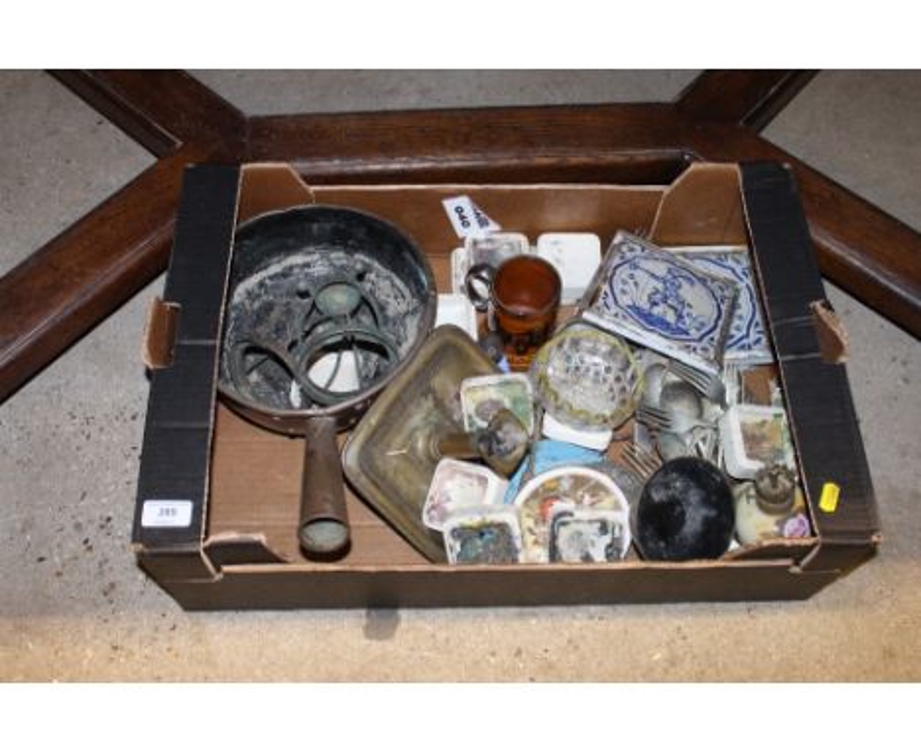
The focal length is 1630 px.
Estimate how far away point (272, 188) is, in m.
1.371
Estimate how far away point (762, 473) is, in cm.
130.8
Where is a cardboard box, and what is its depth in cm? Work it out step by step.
Location: (258, 471)
Opposite edges: (146, 441), (843, 371)
Span in the image = sqrt((843 - 146)^2 + (441 - 371)^2) = 701 px
Real span: about 55.3 cm
Distance from the camera = focal length * real span / span in the image = 1630 * 55.3 / 701 = 128.6 cm
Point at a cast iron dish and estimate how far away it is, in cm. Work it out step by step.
Location: (321, 335)
Opposite edges: (302, 544), (333, 209)
Span in the image = sqrt((333 - 302)^2 + (544 - 209)^2) = 336 px
Real span: about 28.5 cm
Distance from the camera = focal length * real span / span in the image = 1630 * 28.5 / 336 = 138.3 cm
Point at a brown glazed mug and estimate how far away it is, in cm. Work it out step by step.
Location: (518, 304)
Opposite edges: (506, 260), (530, 363)
Span in the image = sqrt((530 - 506)^2 + (363 - 260)^2) = 106 px
Real span: about 8.7 cm
Distance from the camera = focal length * real span / span in the image = 1630 * 8.7 / 106 = 133.8 cm
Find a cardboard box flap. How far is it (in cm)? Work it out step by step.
Location: (187, 367)
Opposite edges: (164, 548), (211, 166)
Span in the image = sqrt((211 - 164)^2 + (548 - 166)^2) = 385 px
Real span: about 29.3 cm
Distance from the camera = focal length * real span / span in the image = 1630 * 29.3 / 385 = 124.0 cm
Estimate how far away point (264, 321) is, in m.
1.406
